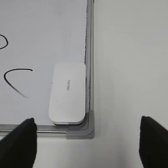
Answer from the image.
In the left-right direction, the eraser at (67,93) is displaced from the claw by 0.033 meters to the left.
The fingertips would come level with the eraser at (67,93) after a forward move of 0.219 meters.
